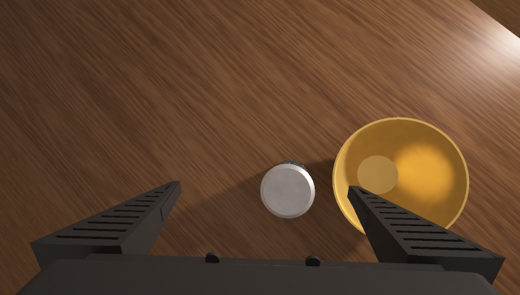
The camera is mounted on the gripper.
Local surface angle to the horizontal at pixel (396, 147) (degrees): 49
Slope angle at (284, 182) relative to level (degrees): 0
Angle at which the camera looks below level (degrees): 81
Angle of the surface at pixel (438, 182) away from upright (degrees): 31
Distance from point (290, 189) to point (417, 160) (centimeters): 20
